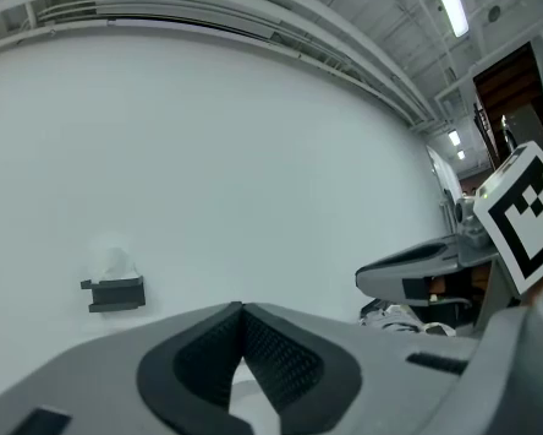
Work out how far the surface at (357, 233) is from the surface at (273, 283). Report lengths in inches. Answer in JSON.
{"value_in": 25.3}
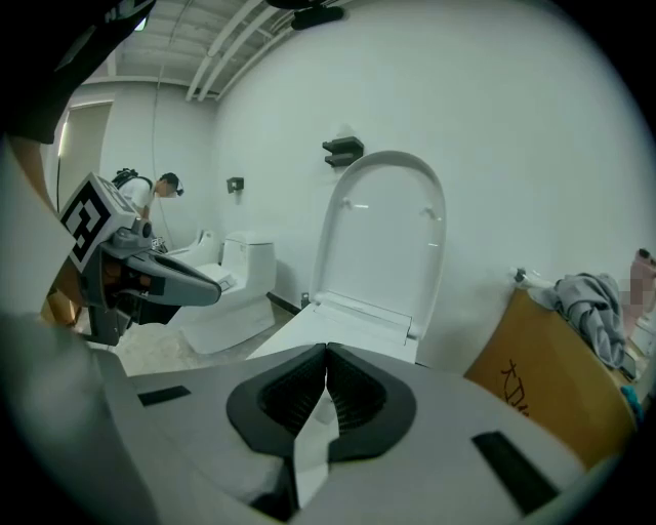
Work out how far the surface at (258, 296) is from the surface at (295, 261). Report lengths in inches. Answer in JSON.
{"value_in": 12.8}
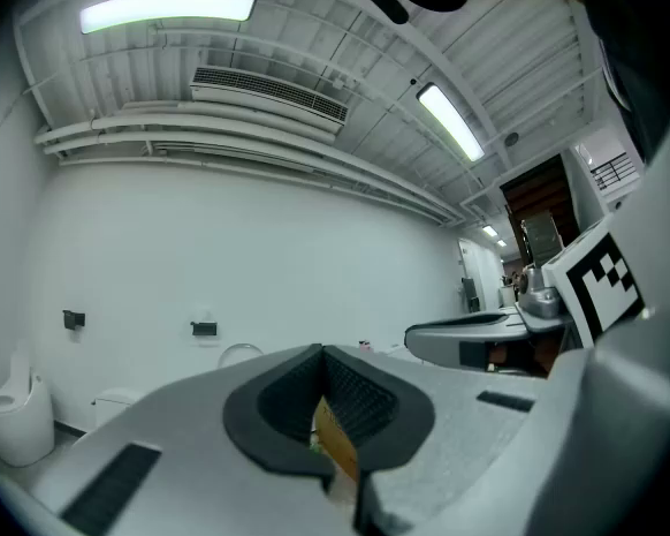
Work out how far the surface at (450, 265) is from the surface at (189, 278). Report lengths in inches. Answer in JSON.
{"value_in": 159.6}
